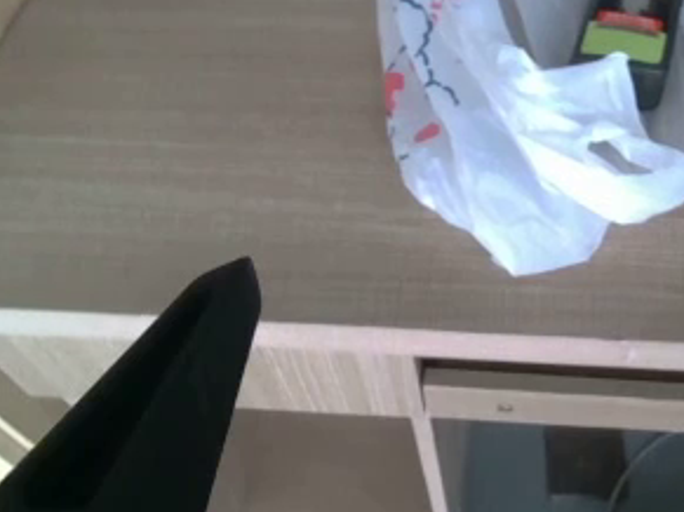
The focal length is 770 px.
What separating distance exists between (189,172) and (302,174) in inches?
2.78

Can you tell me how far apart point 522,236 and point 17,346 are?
33.2 cm

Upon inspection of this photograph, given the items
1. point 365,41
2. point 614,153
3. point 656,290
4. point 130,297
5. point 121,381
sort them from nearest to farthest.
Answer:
point 121,381 < point 614,153 < point 656,290 < point 130,297 < point 365,41

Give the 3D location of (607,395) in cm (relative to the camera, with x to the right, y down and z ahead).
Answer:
(17.0, 9.0, 47.5)

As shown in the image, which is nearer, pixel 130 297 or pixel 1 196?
pixel 130 297

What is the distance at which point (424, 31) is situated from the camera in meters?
0.455

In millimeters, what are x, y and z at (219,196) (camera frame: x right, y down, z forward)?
(-71, -35, 495)

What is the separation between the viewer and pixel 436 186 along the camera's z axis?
1.424ft

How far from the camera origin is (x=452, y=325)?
41.3 centimetres

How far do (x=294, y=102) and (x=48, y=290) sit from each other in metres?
0.193

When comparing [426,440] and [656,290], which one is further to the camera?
[426,440]

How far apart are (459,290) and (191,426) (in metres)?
0.330

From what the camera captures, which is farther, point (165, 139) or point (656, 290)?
point (165, 139)

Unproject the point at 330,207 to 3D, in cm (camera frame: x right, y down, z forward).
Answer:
(-0.5, -2.8, 47.8)

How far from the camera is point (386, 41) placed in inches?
20.52

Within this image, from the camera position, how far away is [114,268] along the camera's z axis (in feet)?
1.547

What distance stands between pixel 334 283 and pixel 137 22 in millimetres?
289

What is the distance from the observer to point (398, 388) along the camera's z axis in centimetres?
50.9

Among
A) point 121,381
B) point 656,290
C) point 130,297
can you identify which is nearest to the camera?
point 121,381

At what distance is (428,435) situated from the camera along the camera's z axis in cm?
60.3

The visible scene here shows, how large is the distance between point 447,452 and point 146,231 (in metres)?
0.363

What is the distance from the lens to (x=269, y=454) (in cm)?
102.0

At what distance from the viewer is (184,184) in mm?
505
